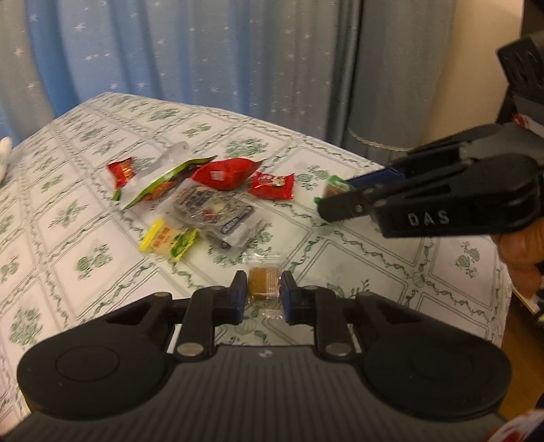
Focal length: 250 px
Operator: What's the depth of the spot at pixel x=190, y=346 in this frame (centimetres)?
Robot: 6.1
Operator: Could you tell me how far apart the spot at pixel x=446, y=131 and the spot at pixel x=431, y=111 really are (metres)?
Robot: 0.132
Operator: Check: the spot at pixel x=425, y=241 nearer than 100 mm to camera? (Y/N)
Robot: N.
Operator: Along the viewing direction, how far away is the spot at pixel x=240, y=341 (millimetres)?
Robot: 144
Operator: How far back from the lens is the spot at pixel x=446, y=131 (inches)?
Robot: 38.8
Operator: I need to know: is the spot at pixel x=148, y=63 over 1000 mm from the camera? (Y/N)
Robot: N.
